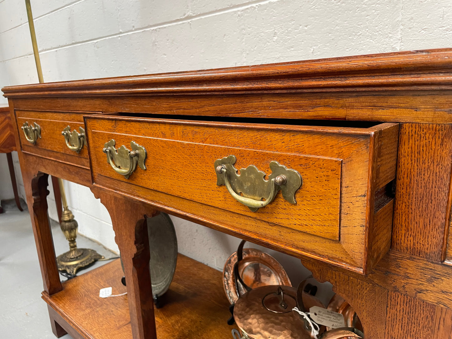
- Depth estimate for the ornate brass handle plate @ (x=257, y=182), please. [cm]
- about 67.2 cm
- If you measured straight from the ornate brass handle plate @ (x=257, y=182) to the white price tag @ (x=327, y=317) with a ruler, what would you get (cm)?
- about 44.5 cm
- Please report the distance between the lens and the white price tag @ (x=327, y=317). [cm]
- about 96.7 cm
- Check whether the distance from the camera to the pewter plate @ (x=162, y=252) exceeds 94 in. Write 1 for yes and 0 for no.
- 0
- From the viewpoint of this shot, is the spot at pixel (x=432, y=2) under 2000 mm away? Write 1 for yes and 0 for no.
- 1
